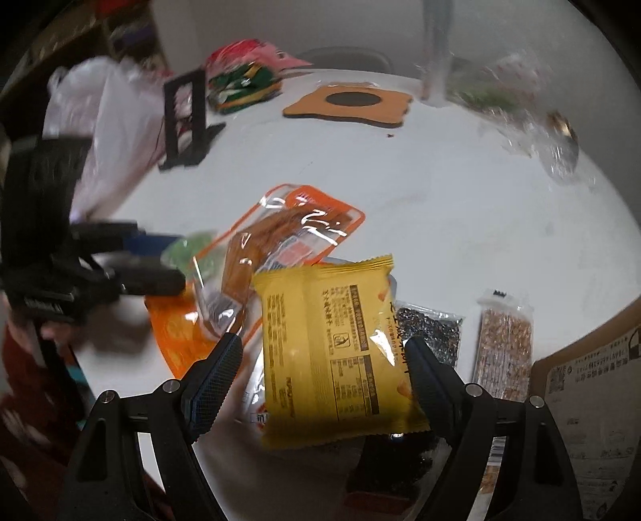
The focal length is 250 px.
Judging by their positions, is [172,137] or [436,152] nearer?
[436,152]

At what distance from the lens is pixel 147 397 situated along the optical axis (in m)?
0.06

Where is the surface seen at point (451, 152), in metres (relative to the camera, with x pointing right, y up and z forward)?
(0.160, 0.145, 0.242)

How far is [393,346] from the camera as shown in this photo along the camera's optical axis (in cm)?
10.9

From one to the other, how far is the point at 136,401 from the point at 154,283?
0.08 metres

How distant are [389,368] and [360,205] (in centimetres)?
13.9

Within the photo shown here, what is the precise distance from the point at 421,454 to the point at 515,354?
0.08 meters

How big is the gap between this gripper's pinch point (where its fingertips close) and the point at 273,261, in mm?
63

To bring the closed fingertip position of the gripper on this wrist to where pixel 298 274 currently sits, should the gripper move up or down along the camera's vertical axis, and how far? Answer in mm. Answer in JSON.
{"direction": "up", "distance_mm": 36}

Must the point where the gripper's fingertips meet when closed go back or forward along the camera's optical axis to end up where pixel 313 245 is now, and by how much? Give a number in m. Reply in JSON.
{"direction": "forward", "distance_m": 0.043}

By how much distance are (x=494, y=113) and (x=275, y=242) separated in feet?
1.39

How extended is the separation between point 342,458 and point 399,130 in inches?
13.65

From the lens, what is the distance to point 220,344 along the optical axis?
0.10 metres

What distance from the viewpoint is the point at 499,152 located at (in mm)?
248

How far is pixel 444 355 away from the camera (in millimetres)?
120

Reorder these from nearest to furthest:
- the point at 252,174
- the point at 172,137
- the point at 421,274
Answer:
1. the point at 421,274
2. the point at 252,174
3. the point at 172,137

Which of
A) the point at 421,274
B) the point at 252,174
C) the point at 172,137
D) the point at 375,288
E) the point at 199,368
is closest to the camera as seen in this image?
the point at 199,368

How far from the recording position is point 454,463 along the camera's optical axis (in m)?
0.04

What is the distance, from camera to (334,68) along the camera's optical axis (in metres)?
0.65

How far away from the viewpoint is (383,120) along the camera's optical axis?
27.9 centimetres

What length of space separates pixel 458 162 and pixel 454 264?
0.505 feet

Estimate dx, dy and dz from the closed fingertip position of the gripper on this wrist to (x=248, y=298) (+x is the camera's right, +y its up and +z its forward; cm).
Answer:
(-4.4, 2.1, 1.5)

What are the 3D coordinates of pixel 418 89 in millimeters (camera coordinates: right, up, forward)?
(217, 403, 401)

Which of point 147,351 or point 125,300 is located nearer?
point 147,351

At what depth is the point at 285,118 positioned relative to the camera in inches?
12.78

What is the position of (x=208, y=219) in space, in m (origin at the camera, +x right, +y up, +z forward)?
(-0.104, 0.050, 0.210)

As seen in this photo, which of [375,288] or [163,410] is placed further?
[375,288]
